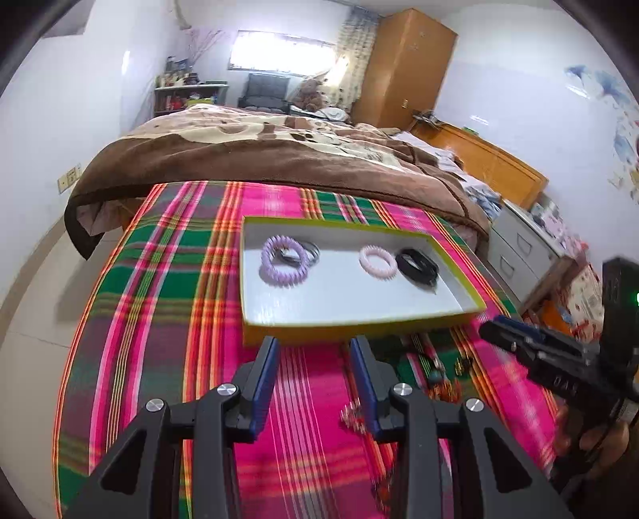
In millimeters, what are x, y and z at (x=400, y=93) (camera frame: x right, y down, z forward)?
(778, -1732, 1704)

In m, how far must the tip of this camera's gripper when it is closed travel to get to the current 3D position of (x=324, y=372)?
0.070

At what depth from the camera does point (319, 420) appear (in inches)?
6.17

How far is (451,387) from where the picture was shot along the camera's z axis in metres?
0.193

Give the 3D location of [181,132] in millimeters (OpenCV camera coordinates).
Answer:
(-459, -496, 627)

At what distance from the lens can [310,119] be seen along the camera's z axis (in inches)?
50.23

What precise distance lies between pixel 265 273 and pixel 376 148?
1.176m

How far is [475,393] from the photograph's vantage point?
0.645ft

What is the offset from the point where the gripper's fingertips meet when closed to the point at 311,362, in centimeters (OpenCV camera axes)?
(-0.4, 3.3, 6.1)

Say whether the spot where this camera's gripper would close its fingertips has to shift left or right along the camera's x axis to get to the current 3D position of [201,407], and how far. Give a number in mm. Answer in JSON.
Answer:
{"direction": "left", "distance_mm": 37}

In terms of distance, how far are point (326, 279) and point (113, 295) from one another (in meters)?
0.226

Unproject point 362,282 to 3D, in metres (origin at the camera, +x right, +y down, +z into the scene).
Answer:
(0.052, 0.004, 0.277)

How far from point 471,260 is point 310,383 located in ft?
1.306

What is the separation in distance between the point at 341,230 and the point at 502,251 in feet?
3.369

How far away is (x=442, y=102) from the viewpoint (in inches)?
66.21

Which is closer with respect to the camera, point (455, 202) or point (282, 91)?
point (455, 202)

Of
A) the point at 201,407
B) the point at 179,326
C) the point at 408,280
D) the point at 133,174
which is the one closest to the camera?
the point at 201,407

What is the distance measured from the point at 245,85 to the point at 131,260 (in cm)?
280.5

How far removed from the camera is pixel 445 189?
94.7 centimetres

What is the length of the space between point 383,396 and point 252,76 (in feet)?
9.736

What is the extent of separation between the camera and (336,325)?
184 mm

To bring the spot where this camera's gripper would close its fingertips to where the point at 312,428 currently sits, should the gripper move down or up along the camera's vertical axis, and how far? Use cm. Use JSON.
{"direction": "down", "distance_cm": 7.1}

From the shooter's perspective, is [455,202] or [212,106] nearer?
[455,202]

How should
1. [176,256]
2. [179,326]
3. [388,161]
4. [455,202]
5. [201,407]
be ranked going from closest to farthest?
[201,407] → [179,326] → [176,256] → [455,202] → [388,161]

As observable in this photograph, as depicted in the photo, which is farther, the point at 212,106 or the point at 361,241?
the point at 212,106

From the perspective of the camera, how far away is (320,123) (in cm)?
128.7

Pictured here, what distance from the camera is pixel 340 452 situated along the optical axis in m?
0.141
